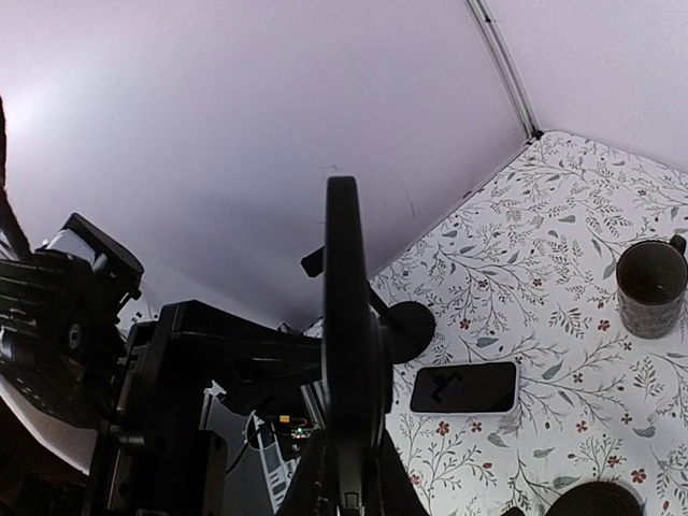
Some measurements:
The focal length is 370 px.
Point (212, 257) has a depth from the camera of 67.2 cm.
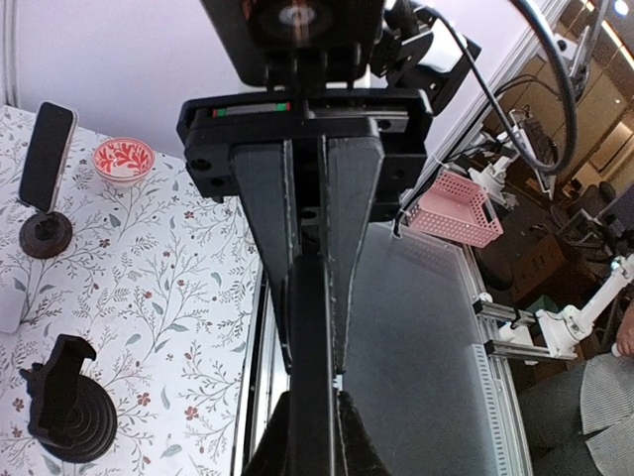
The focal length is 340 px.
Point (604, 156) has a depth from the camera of 333.6 cm.
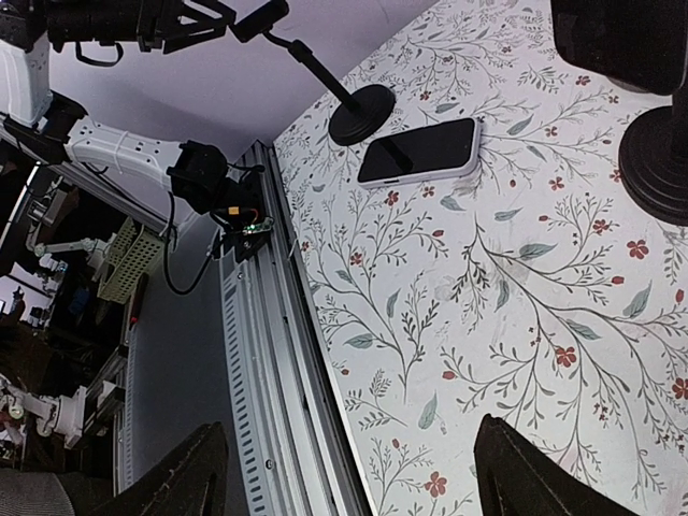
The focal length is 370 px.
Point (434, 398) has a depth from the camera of 26.6 cm.
